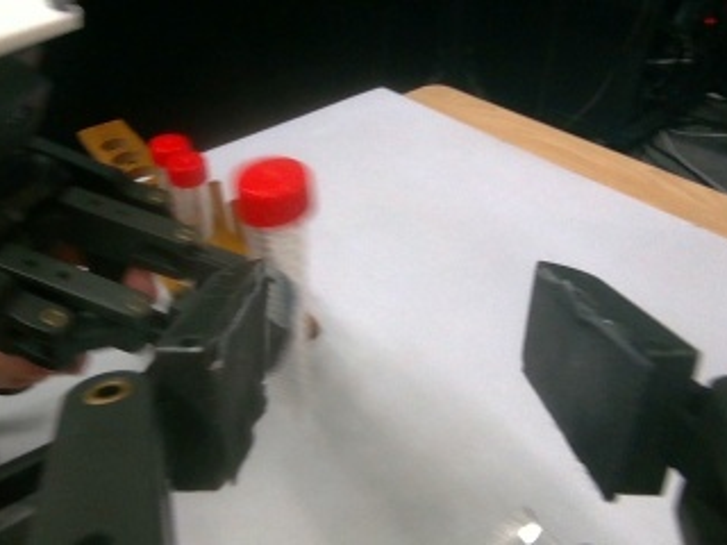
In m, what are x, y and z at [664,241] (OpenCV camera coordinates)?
(0.232, -0.024, 0.386)

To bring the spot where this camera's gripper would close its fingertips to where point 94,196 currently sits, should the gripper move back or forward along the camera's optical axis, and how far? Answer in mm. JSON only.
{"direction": "forward", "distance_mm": 64}

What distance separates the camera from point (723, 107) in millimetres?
1823

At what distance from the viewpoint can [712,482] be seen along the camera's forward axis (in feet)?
0.203

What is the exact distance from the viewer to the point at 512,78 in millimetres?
1555

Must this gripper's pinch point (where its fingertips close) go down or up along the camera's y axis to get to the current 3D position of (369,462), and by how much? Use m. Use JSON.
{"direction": "down", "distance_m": 0.095}

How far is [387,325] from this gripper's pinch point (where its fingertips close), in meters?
0.225

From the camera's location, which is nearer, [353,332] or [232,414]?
[232,414]

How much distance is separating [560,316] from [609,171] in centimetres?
47.3

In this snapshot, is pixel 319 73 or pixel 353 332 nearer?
pixel 353 332

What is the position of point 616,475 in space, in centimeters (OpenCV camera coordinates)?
(3.8, 3.1, 7.5)

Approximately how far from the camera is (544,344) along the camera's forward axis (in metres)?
0.095

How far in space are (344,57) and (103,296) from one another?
4.408 ft

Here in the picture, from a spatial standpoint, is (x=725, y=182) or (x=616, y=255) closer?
(x=616, y=255)

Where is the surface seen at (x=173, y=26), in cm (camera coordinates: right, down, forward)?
(-39.4, -51.3, 100.8)

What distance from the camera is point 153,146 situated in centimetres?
26.3

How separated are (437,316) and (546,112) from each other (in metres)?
1.421

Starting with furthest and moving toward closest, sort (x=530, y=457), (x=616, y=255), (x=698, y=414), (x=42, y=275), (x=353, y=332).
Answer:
(x=616, y=255)
(x=353, y=332)
(x=530, y=457)
(x=42, y=275)
(x=698, y=414)

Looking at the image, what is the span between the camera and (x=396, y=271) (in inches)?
14.83

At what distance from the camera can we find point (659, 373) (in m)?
0.068

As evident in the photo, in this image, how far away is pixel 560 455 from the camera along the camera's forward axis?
0.263 m

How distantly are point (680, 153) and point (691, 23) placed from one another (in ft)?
1.450

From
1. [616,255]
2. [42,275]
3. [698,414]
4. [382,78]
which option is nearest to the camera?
[698,414]

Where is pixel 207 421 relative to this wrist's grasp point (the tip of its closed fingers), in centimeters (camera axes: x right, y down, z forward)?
(-2.8, 1.5, -4.2)

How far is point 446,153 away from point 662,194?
204 mm

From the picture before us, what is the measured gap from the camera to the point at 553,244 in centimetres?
39.1

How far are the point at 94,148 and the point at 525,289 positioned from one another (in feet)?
1.108
